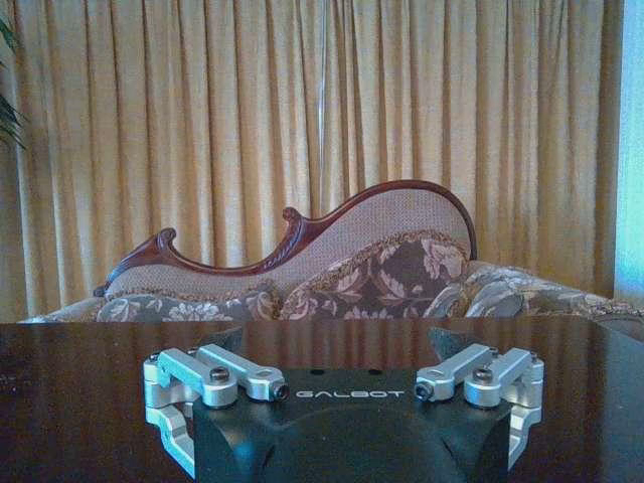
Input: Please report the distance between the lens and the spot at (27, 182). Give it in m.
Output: Approx. 2.246 metres.
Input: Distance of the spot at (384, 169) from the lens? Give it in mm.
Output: Approx. 2252 millimetres.
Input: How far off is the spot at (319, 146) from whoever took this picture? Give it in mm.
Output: Approx. 2189 millimetres.
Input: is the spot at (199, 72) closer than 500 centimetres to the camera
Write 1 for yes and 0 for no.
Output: 1
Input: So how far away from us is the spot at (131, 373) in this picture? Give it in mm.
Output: Approx. 407 millimetres.
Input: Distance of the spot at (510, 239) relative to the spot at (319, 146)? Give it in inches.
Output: Approx. 48.3 inches.
